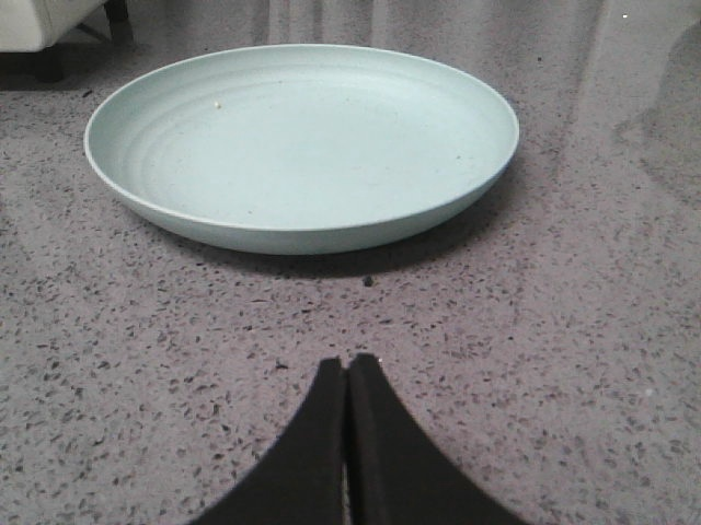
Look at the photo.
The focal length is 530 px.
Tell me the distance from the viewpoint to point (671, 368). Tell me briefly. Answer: Along the camera's viewing axis, point (671, 368) is 17.3 cm out.
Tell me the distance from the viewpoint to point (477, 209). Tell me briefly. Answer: Along the camera's viewing axis, point (477, 209) is 24.4 cm out.
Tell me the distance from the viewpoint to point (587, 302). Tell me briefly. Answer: Along the camera's viewing axis, point (587, 302) is 19.6 cm out.
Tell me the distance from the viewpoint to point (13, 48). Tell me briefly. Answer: Along the camera's viewing axis, point (13, 48) is 32.4 cm out.
